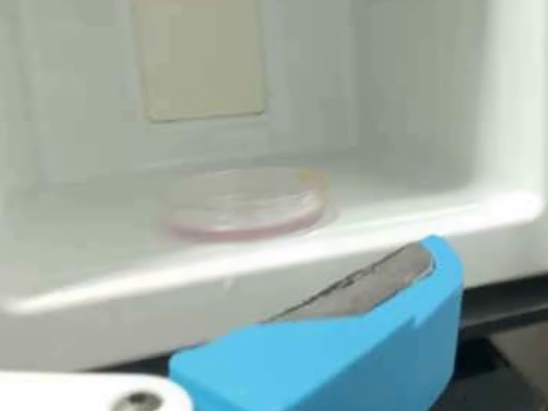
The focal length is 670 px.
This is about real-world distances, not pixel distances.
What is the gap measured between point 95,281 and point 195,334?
1.92 inches

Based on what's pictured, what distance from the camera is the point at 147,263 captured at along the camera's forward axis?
0.319 metres

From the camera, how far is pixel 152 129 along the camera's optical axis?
54.7 cm

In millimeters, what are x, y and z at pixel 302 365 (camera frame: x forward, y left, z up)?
(79, -3, -18)

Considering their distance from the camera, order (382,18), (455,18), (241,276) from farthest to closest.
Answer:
1. (382,18)
2. (455,18)
3. (241,276)

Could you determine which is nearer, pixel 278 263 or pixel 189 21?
pixel 278 263

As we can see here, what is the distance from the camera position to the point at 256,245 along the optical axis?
1.082 feet

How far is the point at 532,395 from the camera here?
1.082ft

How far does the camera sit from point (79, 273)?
0.314 meters

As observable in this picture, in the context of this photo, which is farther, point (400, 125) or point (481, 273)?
point (400, 125)

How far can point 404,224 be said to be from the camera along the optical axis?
0.345 metres

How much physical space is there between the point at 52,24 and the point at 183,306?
301 mm

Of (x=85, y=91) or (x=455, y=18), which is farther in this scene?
(x=85, y=91)

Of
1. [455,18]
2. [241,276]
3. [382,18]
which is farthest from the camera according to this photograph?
[382,18]

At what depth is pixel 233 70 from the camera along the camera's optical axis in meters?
0.554

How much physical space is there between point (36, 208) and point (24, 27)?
0.142 m

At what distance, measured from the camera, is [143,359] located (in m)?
0.303

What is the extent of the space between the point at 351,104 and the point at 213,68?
0.401ft

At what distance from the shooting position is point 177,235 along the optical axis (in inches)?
14.10

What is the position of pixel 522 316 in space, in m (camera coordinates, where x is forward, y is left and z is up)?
(0.334, -0.126, -0.057)

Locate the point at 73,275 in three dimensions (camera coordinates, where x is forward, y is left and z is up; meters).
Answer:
(0.312, 0.088, -0.031)

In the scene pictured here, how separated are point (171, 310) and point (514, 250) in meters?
0.178

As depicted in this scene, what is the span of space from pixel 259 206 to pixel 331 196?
0.289 ft
